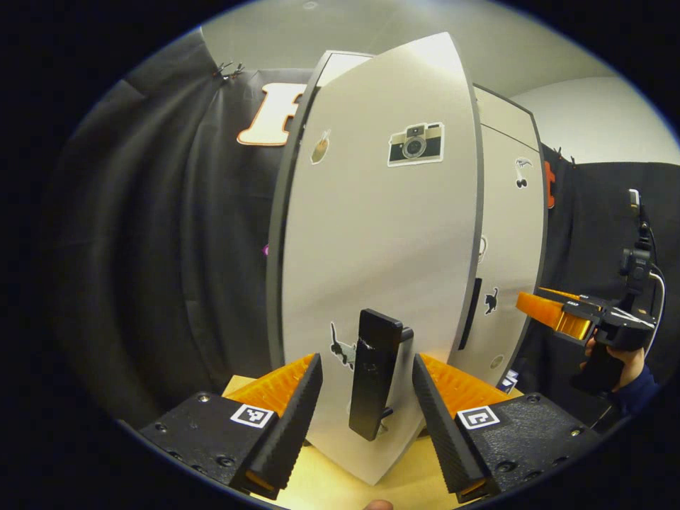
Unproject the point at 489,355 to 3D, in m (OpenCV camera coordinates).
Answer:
(0.290, 0.232, 0.337)

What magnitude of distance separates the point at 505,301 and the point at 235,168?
77.9cm

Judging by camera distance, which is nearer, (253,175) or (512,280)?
(512,280)

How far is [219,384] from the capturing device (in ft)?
2.083

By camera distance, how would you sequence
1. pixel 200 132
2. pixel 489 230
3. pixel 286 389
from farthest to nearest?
pixel 200 132 > pixel 489 230 > pixel 286 389

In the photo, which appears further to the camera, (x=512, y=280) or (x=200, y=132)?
(x=200, y=132)

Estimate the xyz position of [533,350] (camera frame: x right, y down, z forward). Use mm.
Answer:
(939, 548, 723)

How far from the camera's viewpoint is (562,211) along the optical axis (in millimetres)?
670

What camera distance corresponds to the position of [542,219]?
1.037 feet

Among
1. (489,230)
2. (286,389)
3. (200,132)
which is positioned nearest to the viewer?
(286,389)

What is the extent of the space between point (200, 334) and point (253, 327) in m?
0.188

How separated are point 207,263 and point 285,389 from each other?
2.097ft

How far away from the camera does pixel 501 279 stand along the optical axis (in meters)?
0.318

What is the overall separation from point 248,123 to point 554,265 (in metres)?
1.402

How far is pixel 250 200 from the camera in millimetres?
617

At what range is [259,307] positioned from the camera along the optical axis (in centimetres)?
66.7

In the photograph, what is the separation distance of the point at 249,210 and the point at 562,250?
51.96 inches

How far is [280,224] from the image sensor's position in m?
0.276

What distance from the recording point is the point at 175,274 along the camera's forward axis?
50.5cm

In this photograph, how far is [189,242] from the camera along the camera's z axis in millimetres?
557

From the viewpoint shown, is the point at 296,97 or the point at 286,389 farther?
the point at 296,97

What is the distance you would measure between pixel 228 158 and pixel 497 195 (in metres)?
0.707

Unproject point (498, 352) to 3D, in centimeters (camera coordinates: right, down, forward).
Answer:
(31.6, 23.0, 33.9)
